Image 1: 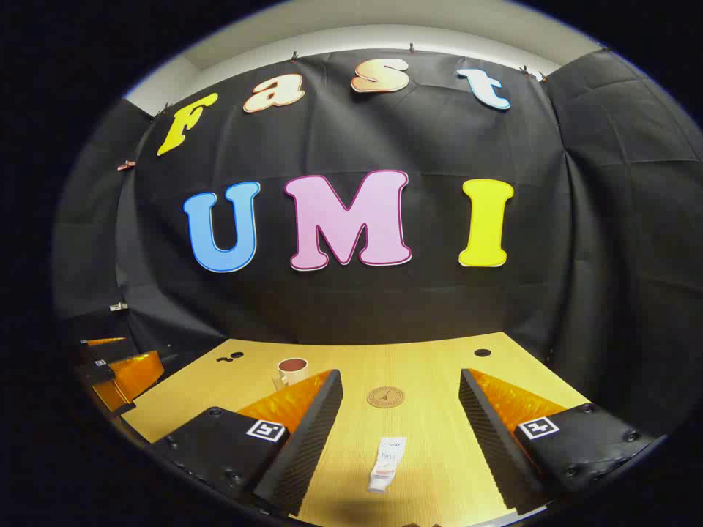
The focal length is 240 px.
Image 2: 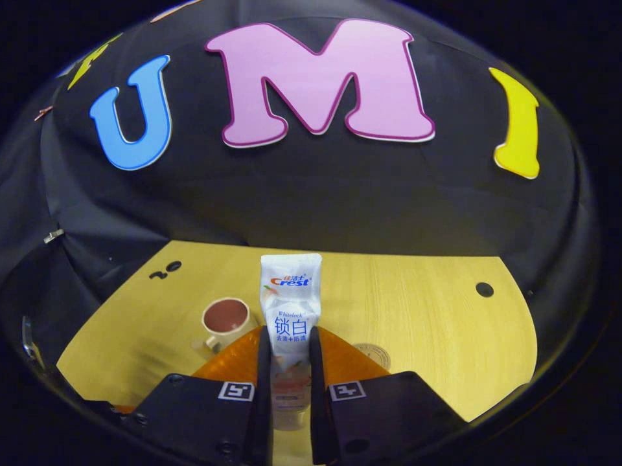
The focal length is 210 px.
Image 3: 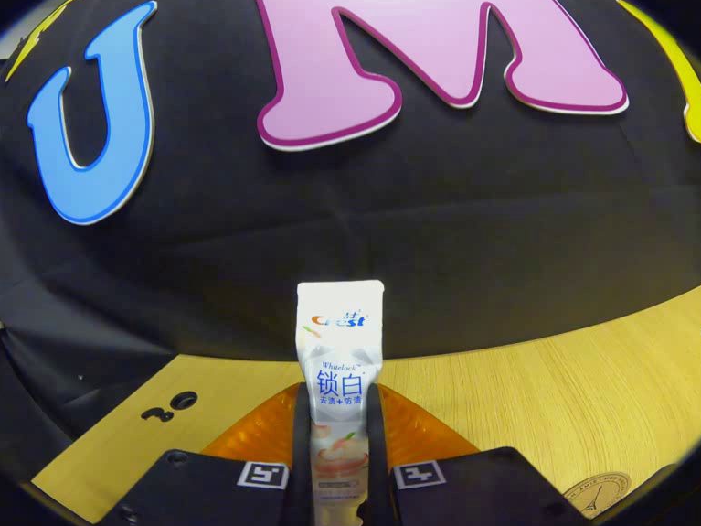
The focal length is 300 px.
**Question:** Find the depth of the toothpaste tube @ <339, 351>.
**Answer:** 128 mm.

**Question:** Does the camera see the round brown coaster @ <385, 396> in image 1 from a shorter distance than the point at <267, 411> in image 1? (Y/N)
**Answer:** N.

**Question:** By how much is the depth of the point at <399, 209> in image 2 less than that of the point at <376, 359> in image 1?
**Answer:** 264 mm.

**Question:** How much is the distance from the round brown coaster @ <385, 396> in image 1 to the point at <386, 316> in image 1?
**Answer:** 314 mm.

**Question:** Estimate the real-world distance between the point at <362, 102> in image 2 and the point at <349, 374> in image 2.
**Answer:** 363 mm.

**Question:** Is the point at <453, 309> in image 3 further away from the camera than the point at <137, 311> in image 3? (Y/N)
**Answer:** N.

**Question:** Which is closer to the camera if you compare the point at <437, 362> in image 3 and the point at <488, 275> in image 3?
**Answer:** The point at <488, 275> in image 3.

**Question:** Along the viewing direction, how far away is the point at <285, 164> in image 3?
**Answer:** 242 mm.

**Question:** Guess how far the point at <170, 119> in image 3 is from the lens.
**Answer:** 216 mm.

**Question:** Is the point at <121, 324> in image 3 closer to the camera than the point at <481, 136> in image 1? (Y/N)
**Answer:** Y.

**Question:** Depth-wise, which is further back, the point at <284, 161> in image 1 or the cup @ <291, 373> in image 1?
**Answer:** The point at <284, 161> in image 1.

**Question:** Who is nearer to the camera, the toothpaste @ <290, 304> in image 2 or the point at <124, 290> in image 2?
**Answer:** The toothpaste @ <290, 304> in image 2.

